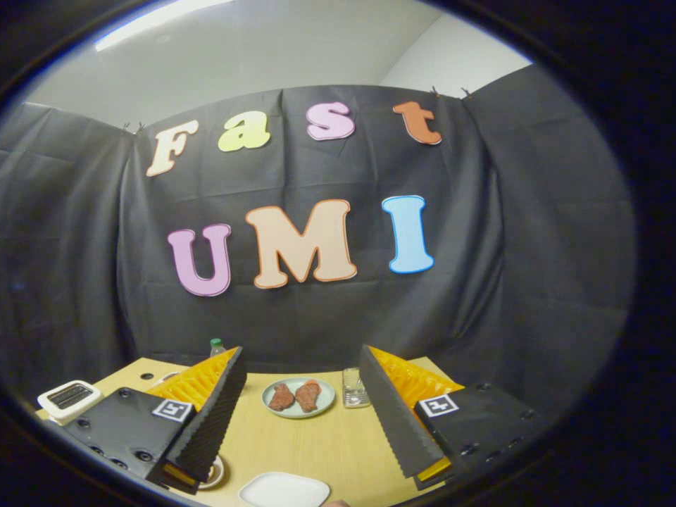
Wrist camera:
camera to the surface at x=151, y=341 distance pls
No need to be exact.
around 72 cm

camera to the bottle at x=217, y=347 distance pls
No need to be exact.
around 50 cm

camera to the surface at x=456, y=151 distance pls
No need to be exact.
around 81 cm

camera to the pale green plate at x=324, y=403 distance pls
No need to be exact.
around 49 cm

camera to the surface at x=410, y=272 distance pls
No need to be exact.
around 79 cm

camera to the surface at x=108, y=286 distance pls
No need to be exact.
around 66 cm

